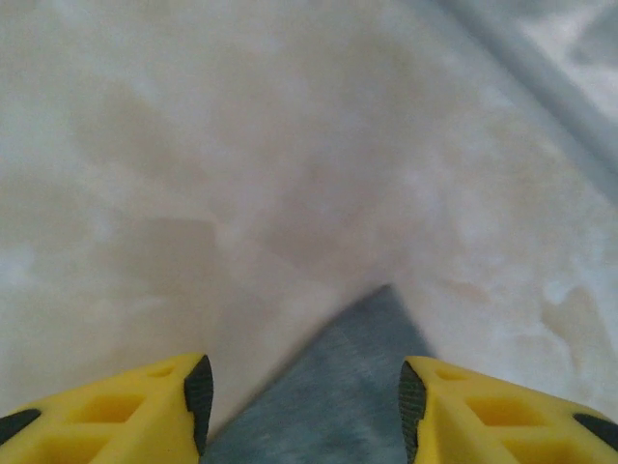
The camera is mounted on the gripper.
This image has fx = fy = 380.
So how far away from us is the surface at x=527, y=112 in this picture? In inches, please.
=> 5.7
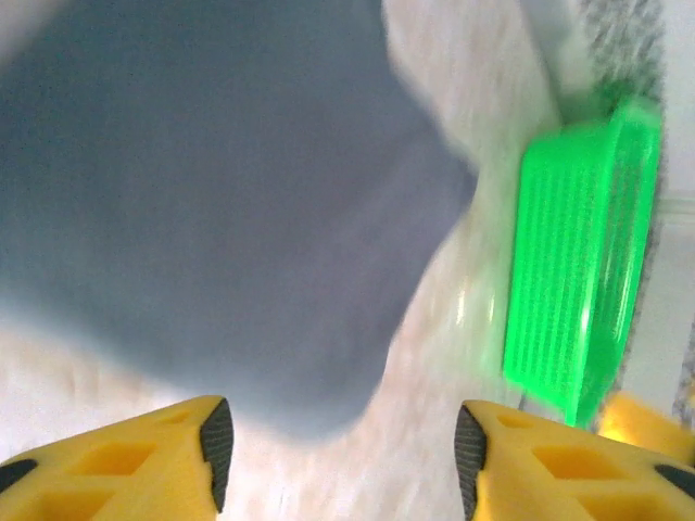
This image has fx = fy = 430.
So how far away from us is the surface at x=83, y=429 in this picture? In inches, please.
=> 7.2
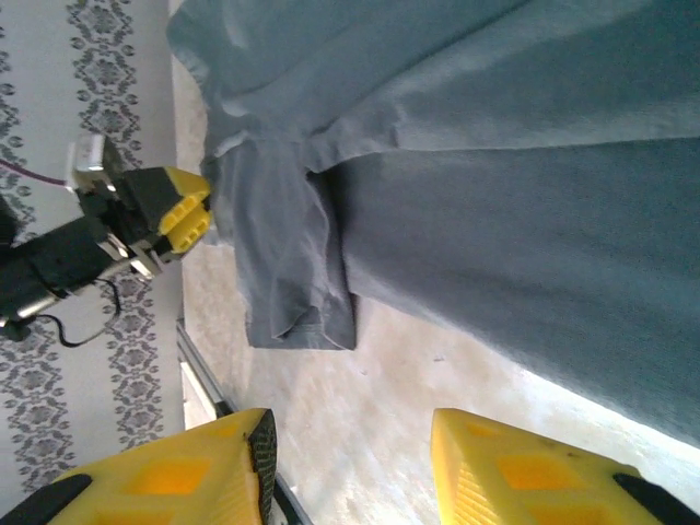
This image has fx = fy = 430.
So how far away from us is the surface at x=273, y=200 in this picture? In inches, please.
=> 12.6
